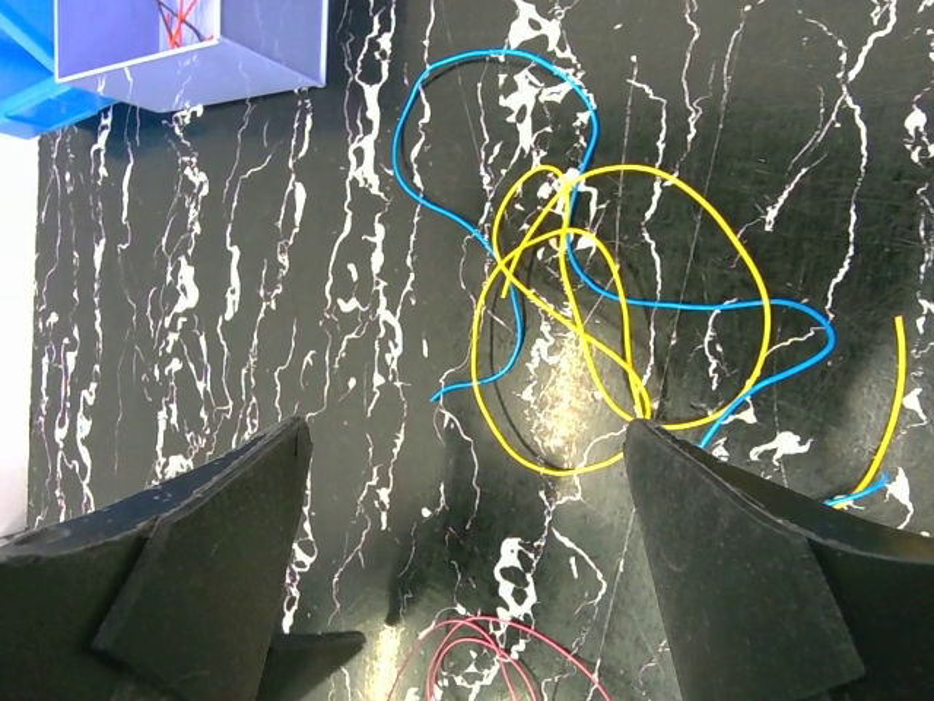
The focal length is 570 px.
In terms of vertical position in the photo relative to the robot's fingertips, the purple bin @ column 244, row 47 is further up.
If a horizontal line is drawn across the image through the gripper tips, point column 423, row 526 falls below it.
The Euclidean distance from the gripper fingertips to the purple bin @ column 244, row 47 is 26.2 centimeters.
